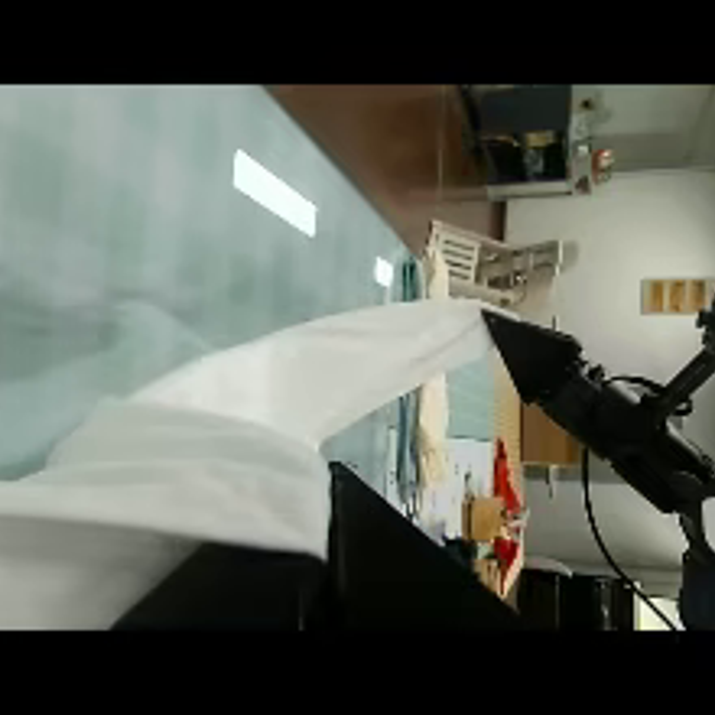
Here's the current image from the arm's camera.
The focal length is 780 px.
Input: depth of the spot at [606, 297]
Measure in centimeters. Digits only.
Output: 607.3
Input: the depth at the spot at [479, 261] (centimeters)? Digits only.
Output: 488.1
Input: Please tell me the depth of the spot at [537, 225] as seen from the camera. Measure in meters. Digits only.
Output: 6.413
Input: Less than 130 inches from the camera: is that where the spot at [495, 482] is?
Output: yes
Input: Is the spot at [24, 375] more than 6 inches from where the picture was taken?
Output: yes
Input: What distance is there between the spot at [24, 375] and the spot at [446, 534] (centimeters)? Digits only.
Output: 125.2
